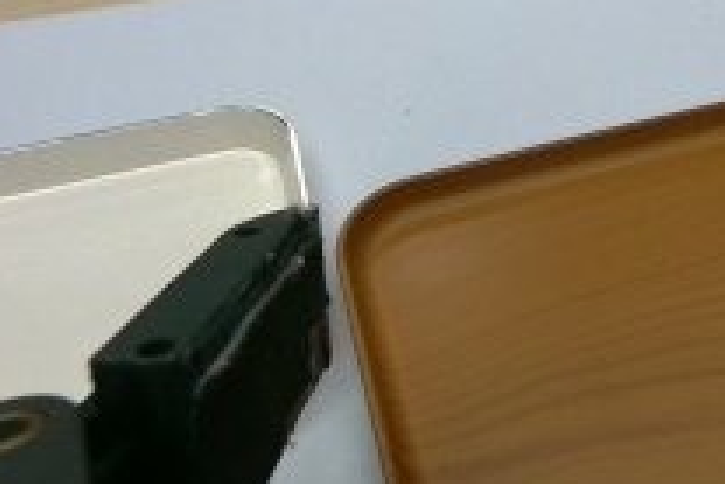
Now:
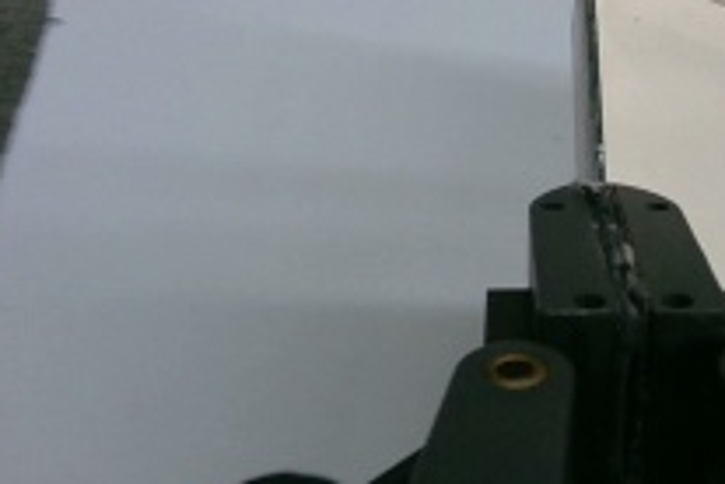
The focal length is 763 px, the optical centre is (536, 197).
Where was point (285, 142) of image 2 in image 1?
[5, 196]
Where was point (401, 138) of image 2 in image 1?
[100, 169]
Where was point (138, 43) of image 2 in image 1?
out of view
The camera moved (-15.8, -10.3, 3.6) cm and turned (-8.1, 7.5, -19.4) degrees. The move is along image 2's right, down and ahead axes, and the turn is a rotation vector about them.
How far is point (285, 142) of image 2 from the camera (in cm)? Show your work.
Match in image 1: (5, 196)
Lens distortion: small
Corrected for the turn = (5, 196) rotated by (8.1, -7.5, 19.4) degrees = (-121, -138)
Disparity in x = -121 - 285 = -406 px
Pixels from centre = -121 - 536 = -657 px
Depth = (focal length * move right - pixels from centre * move ahead) / disparity = (763 * (-15.8) - (-657) * 3.6) / (-406) = (-12055.4 - (-2365.2)) / (-406) = -9690.2 / (-406) = 23.9 cm
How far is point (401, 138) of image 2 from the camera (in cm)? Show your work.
Match in image 1: (100, 169)
Lens distortion: small
Corrected for the turn = (100, 169) rotated by (8.1, -7.5, 19.4) degrees = (0, -126)
Disparity in x = 0 - 401 = -401 px
Pixels from centre = 0 - 536 = -536 px
Depth = (focal length * move right - pixels from centre * move ahead) / disparity = (763 * (-15.8) - (-536) * 3.6) / (-401) = (-12055.4 - (-1929.6)) / (-401) = -10125.8 / (-401) = 25.3 cm
